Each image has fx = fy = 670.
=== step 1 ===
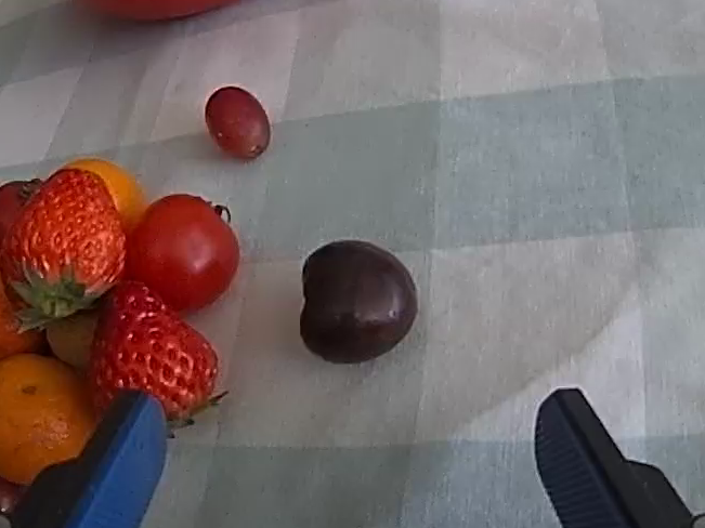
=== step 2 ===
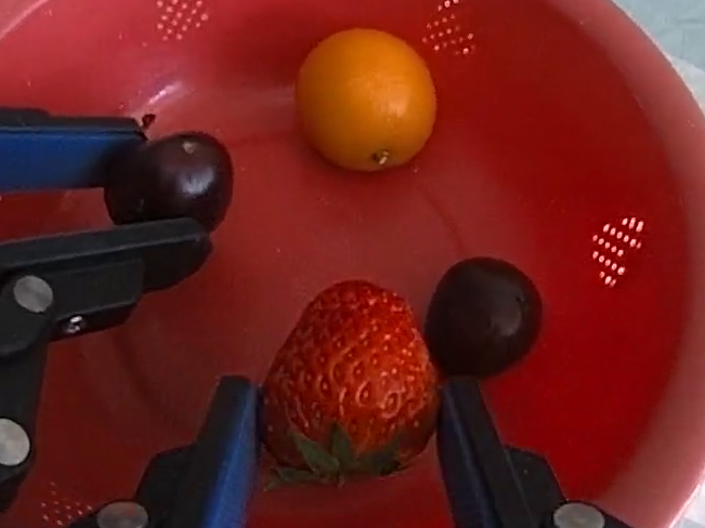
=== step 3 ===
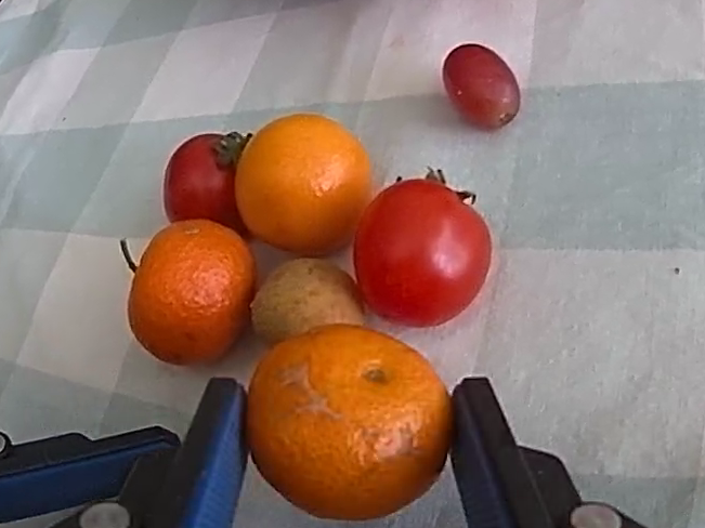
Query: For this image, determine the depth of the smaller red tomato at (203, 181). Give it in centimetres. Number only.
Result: 18.5
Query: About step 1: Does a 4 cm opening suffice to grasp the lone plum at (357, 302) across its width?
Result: yep
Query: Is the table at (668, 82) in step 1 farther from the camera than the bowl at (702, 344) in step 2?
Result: yep
